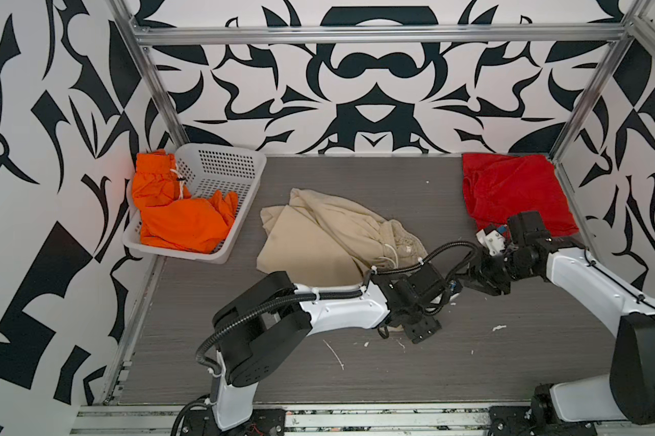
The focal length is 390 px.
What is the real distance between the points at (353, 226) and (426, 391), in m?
0.418
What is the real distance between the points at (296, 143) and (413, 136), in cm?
37.9
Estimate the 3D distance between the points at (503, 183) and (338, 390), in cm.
70.9
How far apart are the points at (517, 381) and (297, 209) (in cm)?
65.8
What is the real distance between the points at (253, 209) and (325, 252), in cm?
26.3
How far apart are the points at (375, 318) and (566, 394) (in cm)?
33.7
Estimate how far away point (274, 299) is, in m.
0.531
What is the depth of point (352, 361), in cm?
84.6
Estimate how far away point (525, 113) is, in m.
1.178
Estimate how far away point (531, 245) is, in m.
0.681
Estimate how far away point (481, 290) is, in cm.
83.7
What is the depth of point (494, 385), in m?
0.815
